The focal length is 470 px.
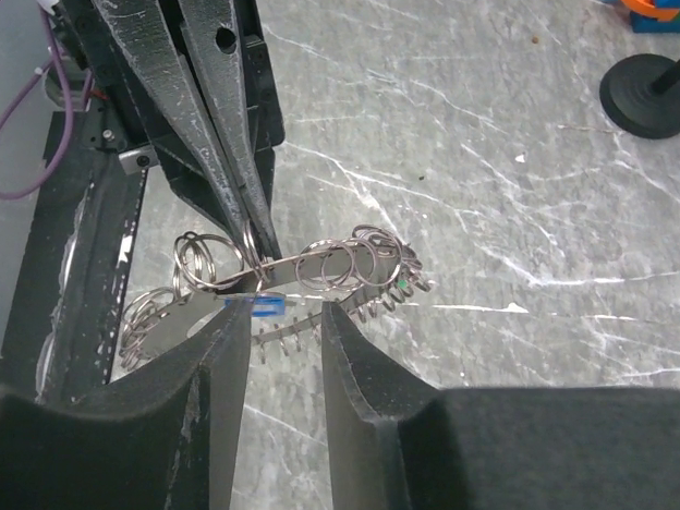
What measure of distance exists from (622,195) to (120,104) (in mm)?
554

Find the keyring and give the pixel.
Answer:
(342, 262)

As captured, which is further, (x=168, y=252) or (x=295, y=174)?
(x=295, y=174)

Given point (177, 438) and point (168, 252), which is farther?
point (168, 252)

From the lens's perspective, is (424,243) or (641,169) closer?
(424,243)

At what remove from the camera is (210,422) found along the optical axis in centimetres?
8.7

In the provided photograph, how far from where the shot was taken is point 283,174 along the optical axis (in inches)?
21.52

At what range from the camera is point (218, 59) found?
16.6 centimetres

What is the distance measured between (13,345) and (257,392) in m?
0.263

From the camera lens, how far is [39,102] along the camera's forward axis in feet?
1.802

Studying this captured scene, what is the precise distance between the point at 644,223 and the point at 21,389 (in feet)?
2.283

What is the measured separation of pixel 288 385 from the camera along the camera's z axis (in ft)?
1.581

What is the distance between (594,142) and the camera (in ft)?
1.904

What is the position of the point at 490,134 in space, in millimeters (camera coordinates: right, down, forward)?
(177, -143, 576)

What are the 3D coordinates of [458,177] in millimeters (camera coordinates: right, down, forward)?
(135, -90, 557)

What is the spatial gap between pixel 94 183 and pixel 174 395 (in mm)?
532

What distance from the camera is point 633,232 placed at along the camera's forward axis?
0.551m

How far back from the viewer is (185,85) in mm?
163
